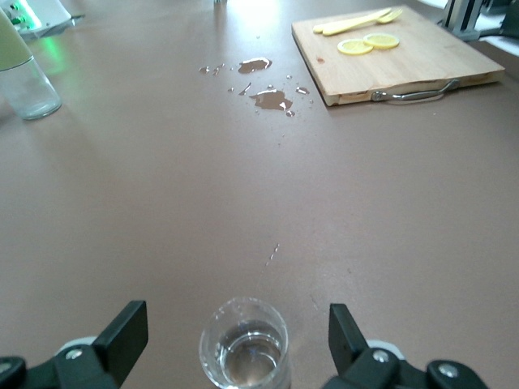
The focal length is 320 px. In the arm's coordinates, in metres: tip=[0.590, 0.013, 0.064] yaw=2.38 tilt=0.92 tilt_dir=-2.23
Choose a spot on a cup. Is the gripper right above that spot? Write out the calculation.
Cup: at (244, 340)
Where the gripper would land: (260, 357)
Error right in the picture: about -0.011 m
Error up in the picture: about 0.012 m
Picture right, in the arm's axes = (cos(yaw), sin(yaw)) = (cos(2.38), sin(2.38)) = (-0.724, 0.690)
Picture up, in the arm's axes = (-sin(yaw), cos(yaw)) = (-0.690, -0.724)
Move = error right * picture right + error up * picture up = -0.011 * (-0.724, 0.690) + 0.012 * (-0.690, -0.724) = (0.000, -0.016) m
New position = tip + move = (0.590, 0.013) + (0.000, -0.016) = (0.590, -0.003) m
Length of the move = sqrt(0.000^2 + (-0.016)^2) = 0.016 m
Lined up (within 0.02 m)? 0.016 < 0.02, so yes
